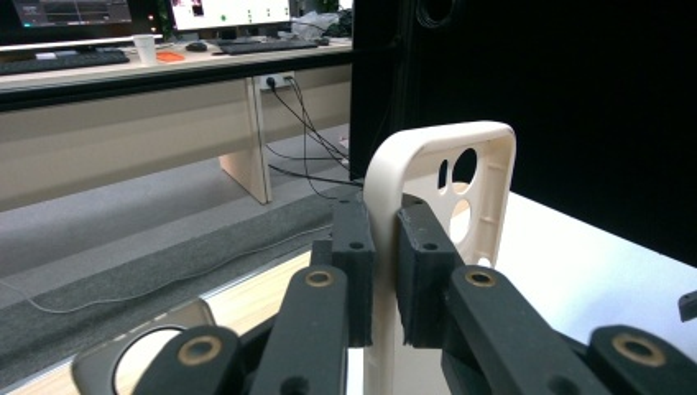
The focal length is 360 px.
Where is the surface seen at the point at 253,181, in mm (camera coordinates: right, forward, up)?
(-497, 1884, 85)

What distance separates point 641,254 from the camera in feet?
1.691

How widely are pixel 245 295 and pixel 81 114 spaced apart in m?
1.204

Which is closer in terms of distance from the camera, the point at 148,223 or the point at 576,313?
the point at 576,313

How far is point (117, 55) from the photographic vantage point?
4.665 feet

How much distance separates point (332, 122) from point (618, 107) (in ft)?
4.141

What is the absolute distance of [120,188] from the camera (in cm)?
202.8

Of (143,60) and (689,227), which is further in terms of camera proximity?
(143,60)

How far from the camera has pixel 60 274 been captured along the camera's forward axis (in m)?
1.442

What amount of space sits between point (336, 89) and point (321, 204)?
1.963 ft

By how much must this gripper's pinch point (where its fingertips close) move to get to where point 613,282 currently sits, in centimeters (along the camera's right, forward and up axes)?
(34.3, 35.5, -10.4)

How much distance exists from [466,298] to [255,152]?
1.758 metres

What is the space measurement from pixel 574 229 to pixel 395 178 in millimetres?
589

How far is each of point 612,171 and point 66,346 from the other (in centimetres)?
177.3

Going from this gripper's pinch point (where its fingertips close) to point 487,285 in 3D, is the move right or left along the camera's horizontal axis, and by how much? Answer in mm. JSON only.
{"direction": "right", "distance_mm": 17}

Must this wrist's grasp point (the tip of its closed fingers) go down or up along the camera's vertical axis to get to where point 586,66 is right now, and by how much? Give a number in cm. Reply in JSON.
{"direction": "up", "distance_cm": 36.8}

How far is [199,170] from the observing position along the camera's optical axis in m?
2.228

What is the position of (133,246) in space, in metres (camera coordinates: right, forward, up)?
(-0.965, 1.597, -0.217)

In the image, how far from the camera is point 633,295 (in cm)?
45.0

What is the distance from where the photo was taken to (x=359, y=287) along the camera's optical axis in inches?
3.17

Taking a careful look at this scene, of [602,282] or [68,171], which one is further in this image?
[68,171]

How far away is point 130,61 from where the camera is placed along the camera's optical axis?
1.337 meters

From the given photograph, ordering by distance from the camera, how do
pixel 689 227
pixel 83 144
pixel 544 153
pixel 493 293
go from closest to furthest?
pixel 493 293 → pixel 689 227 → pixel 544 153 → pixel 83 144

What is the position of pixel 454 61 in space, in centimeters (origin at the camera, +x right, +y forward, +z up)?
(38.5, 128.8, 49.3)

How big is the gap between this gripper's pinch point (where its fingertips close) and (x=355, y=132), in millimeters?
1552

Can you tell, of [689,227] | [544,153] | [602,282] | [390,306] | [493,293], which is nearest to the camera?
[493,293]

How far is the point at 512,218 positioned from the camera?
59.4 centimetres
